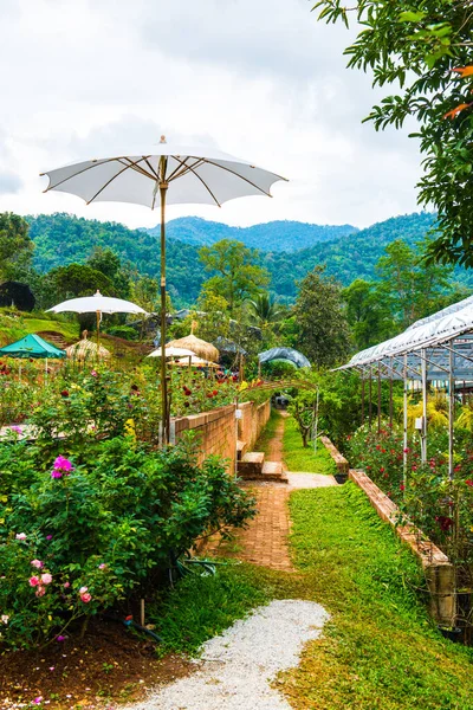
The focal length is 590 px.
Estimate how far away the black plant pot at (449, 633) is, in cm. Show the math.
Opposite edges: (438, 629), (462, 630)
Physical size ≈ 19.6 cm
Apparent size = sqrt((462 - 438)^2 + (630 - 629)^2) = 24 px
Depth = focal length * physical size / apparent size = 590 * 19.6 / 24 = 481.8 cm
